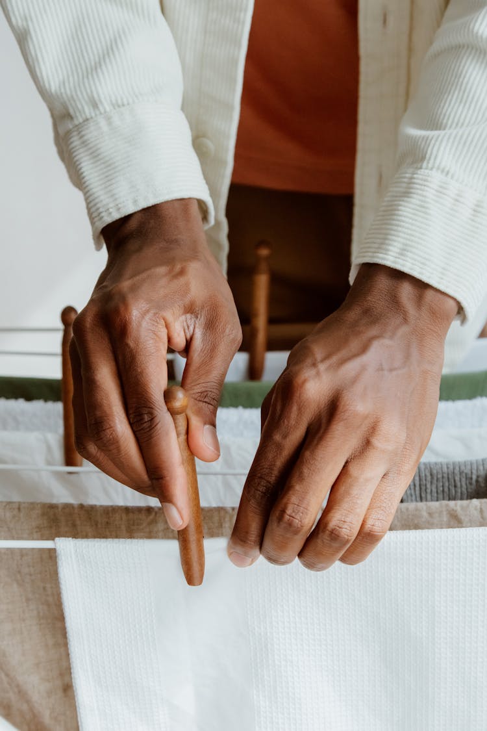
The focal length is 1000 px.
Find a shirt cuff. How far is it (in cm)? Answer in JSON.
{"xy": [134, 163], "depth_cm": 61.2}
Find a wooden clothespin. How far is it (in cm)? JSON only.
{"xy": [195, 519], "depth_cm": 53.0}
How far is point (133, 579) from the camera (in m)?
0.574
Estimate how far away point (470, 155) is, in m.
0.560
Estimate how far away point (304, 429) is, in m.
0.502
